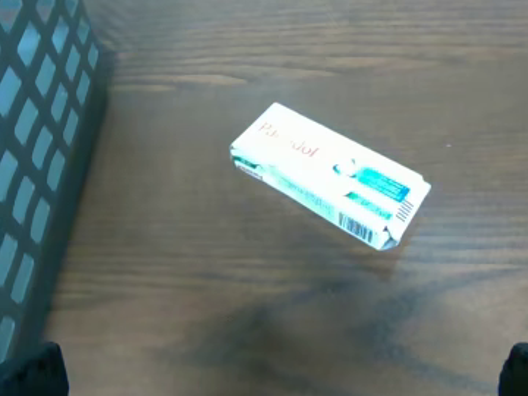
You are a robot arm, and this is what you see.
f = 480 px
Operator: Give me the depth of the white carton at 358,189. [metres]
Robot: I'd estimate 0.301 metres.
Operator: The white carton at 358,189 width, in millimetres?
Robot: Something like 53 millimetres.
